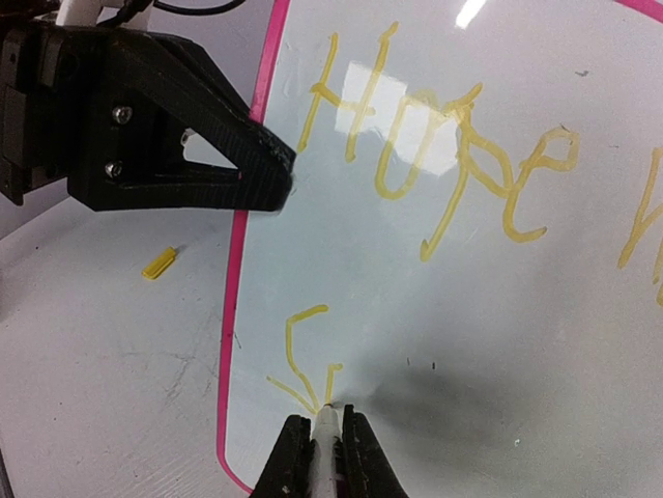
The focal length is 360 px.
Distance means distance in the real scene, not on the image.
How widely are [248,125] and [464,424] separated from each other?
0.137 meters

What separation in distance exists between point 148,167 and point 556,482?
0.216m

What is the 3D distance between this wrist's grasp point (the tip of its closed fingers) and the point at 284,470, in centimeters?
3.1

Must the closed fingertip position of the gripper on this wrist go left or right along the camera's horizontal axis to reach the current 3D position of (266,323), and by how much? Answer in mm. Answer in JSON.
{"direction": "left", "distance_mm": 26}

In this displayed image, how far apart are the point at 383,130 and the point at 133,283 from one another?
1.055 feet

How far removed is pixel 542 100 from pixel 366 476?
0.105 metres

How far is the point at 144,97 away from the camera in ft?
0.363

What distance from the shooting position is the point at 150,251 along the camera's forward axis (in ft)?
1.195

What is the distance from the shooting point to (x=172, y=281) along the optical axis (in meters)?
0.335

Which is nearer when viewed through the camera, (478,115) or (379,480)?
(379,480)

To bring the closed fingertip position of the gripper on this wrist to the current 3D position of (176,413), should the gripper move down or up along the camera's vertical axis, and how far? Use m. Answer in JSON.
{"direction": "down", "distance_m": 0.077}

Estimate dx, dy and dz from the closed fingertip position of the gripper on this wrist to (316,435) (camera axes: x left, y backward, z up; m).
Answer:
(0.004, 0.009, 0.002)

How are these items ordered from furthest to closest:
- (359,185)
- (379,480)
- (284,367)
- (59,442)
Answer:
(59,442) → (284,367) → (359,185) → (379,480)

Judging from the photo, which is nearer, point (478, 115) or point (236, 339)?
point (478, 115)

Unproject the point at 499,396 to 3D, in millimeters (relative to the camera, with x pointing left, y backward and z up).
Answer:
(-64, -110, -53)

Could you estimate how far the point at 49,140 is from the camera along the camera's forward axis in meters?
0.099

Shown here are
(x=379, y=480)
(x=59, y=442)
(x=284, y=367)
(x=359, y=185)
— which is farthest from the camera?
(x=59, y=442)

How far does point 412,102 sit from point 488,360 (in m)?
0.087

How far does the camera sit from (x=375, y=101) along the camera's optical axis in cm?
10.3

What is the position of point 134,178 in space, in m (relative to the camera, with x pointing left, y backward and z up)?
(0.072, -0.122, 0.027)

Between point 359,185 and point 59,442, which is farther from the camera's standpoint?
point 59,442

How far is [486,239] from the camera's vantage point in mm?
100

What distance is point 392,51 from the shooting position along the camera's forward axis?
0.314 feet

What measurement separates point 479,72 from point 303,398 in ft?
0.469

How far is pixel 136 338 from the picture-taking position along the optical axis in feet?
0.948

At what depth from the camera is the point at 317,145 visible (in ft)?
0.377

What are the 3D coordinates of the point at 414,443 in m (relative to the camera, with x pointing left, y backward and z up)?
(-0.039, -0.132, -0.082)
